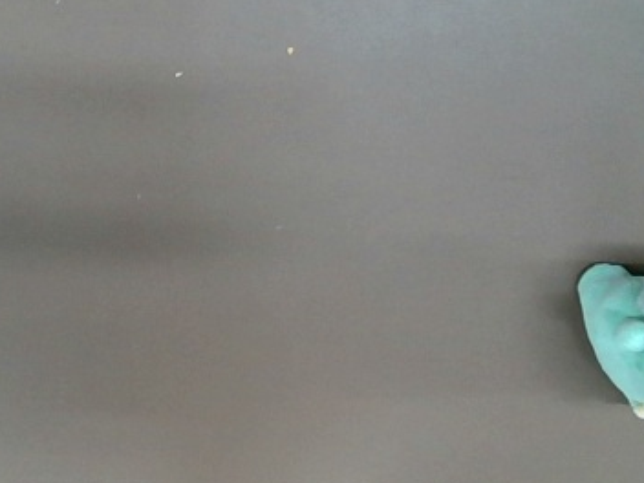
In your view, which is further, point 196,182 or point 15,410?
point 15,410

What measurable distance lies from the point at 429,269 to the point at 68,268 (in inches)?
11.30

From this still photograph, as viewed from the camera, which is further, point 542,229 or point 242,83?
point 542,229

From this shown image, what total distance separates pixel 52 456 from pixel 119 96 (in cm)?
32.2

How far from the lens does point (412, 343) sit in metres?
0.591

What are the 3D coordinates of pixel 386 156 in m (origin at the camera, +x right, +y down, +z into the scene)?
(0.048, -0.064, 0.542)

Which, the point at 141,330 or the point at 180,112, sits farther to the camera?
the point at 141,330

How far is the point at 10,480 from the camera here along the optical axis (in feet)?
1.987

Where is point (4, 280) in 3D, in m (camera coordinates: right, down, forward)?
(-0.256, 0.032, 0.550)

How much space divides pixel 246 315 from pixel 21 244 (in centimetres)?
18.8

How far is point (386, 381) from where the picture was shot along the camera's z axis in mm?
600

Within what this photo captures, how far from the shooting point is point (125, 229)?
54.4 centimetres

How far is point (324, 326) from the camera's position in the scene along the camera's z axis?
58.1 cm

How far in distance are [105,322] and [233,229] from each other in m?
0.133

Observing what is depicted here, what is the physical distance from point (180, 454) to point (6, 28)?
1.228 ft

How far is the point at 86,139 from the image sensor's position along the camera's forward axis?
0.521 metres

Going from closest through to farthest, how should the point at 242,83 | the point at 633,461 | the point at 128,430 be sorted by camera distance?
1. the point at 242,83
2. the point at 128,430
3. the point at 633,461

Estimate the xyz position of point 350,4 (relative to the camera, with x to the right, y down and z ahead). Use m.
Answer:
(0.019, -0.168, 0.506)

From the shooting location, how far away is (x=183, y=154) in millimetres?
530

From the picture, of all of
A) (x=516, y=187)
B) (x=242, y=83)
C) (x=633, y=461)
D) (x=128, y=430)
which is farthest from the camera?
(x=633, y=461)

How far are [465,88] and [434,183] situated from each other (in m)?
0.074

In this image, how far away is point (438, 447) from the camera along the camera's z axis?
624 millimetres

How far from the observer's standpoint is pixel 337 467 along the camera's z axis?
0.623 m
